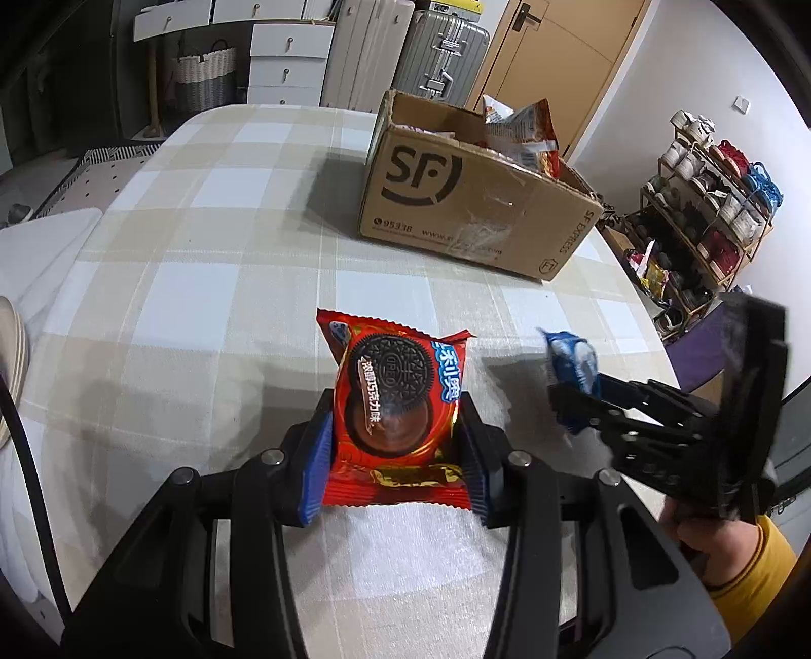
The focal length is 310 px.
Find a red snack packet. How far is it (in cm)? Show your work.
Position in the image: (398, 383)
Edges: (333, 408), (457, 409)
Span in pixels = sqrt((457 - 333)**2 + (409 - 408)**2) = 124 px
Actual span ~ 4.1 cm
Depth = focal length * actual span / span in pixels = 310 * 4.1 / 124 = 10.2 cm
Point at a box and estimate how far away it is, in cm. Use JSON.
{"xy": [437, 193], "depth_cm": 25.3}
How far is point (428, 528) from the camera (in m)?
0.164
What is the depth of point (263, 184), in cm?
31.8
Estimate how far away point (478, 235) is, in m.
0.288
